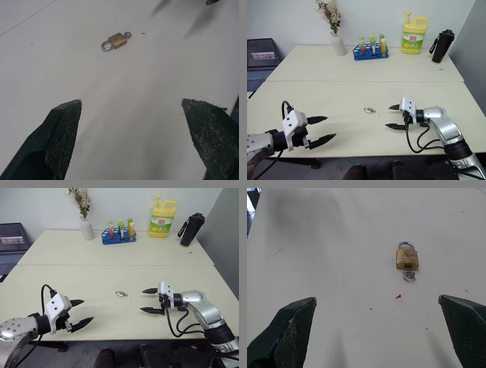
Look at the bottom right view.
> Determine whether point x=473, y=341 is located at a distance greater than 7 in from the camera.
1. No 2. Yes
1.
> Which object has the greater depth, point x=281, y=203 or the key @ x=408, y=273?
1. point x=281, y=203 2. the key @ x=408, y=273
1.
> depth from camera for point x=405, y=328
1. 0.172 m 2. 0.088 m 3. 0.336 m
1.
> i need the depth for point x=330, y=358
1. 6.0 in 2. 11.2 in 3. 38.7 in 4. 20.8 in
1.
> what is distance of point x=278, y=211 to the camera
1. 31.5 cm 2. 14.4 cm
1.
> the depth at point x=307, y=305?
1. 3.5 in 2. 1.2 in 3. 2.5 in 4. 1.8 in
1.
